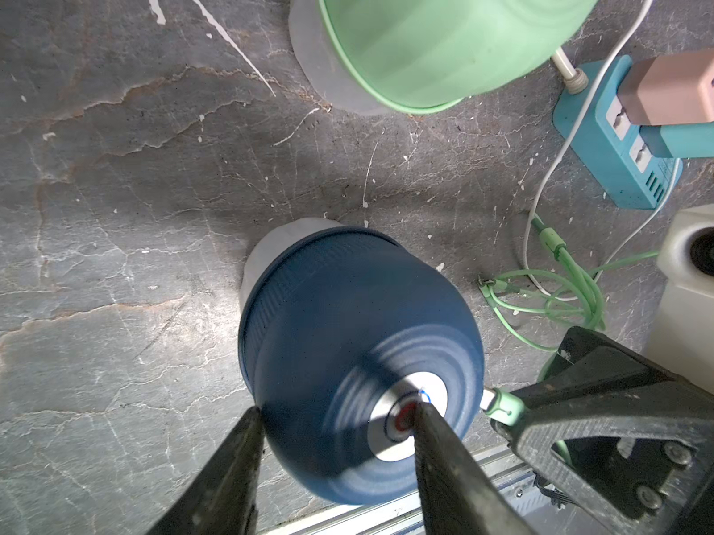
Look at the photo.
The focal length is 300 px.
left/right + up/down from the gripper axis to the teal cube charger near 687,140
right 0.265 m, up 0.058 m
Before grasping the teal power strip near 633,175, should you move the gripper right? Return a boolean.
true
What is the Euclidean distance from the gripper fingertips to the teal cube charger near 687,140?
0.324 m
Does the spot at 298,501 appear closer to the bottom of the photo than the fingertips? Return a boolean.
true
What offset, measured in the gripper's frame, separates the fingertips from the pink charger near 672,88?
right 0.221 m, up 0.091 m, forward 0.161 m
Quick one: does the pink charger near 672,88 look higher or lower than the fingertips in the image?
higher
